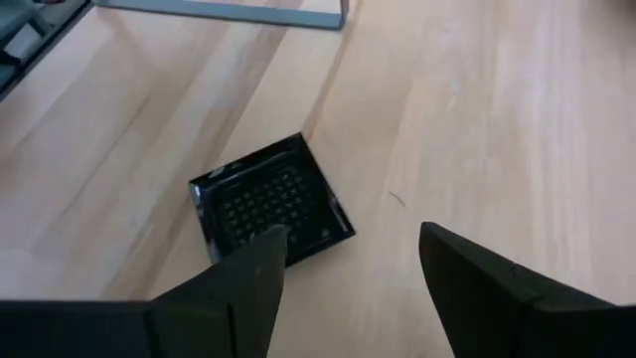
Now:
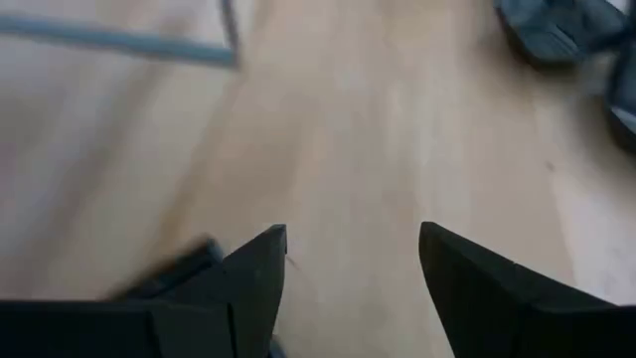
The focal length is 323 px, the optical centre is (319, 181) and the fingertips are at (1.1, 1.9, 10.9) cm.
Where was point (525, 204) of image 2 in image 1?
out of view
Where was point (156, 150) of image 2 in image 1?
[279, 102]
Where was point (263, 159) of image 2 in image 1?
[372, 109]
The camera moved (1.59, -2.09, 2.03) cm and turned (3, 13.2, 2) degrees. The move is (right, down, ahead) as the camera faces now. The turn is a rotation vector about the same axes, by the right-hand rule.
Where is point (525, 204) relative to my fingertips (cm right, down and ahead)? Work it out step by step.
In image 1: out of view, so can't triangulate
Estimated depth ≈ 17.0 cm
Right of the camera ≈ 11.0 cm
Down from the camera ≈ 1.2 cm
Offset = (right, down, depth) − fingertips = (11.0, 1.2, 17.0) − (1.1, 1.9, 10.9) = (9.9, -0.7, 6.1) cm
Between the fingers? no
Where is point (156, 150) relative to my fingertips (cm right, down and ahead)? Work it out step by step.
In image 1: (279, 102)
Lens distortion: small
Without the rotation = (279, 102) rotated by (-3, -13.2, -2) degrees = (198, 119)
Parallax in x = 198 − 156 = 42 px
Pixels from centre = 198 − 319 = -121 px
Depth = (focal length × move right − pixels from centre × move ahead) / parallax = (323 × 1.59 − (-121) × 2.03) / 42 = (513.57 − (-245.63)) / 42 = 759.2 / 42 = 18.1 cm
Right of the camera = (x − centre x) × depth / focal length = (156 − 319) × 18.1 / 323 = -9.1 cm
Down from the camera = (y − centre y) × depth / focal length = (150 − 181) × 18.1 / 323 = -1.7 cm
Offset = (right, down, depth) − fingertips = (-9.1, -1.7, 18.1) − (1.1, 1.9, 10.9) = (-10.2, -3.6, 7.2) cm
Between the fingers? no
